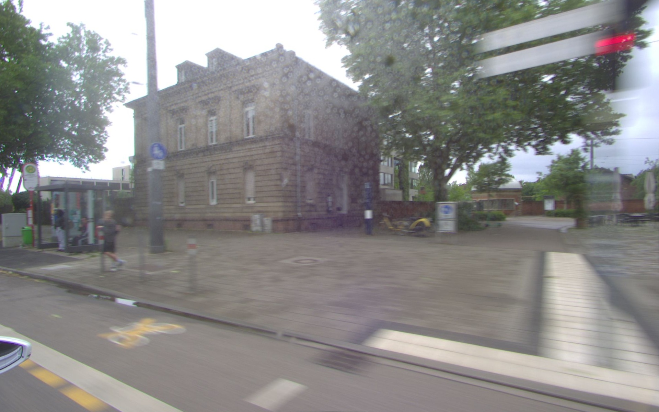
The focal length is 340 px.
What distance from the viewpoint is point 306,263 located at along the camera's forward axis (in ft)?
32.4

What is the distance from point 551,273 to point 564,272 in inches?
18.9

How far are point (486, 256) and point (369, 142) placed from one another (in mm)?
19039

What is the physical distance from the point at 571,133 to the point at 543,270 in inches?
735

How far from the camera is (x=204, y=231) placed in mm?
20956

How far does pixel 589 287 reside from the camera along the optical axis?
6.61 m

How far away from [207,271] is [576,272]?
30.3 feet

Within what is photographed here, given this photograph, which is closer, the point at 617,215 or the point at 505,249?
the point at 617,215

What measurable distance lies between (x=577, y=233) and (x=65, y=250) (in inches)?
1062

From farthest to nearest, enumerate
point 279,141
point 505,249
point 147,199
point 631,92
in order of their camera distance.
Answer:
1. point 147,199
2. point 279,141
3. point 505,249
4. point 631,92

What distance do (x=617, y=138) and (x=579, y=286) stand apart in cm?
469

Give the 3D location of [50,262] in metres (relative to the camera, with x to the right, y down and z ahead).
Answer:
(-8.77, 1.51, 10.57)

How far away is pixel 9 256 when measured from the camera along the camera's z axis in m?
12.1

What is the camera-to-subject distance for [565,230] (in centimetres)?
2454

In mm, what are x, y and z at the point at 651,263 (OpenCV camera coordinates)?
(8846, 1350, 9267)

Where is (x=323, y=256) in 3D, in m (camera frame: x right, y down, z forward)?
(-0.22, 1.39, 10.98)

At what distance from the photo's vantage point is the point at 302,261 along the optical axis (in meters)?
10.3

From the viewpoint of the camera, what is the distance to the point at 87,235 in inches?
505

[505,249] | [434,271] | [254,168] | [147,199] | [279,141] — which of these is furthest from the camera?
[147,199]

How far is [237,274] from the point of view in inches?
328

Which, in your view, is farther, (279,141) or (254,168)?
(254,168)

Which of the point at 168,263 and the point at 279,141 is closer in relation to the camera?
the point at 168,263

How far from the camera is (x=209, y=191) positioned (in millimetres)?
22780
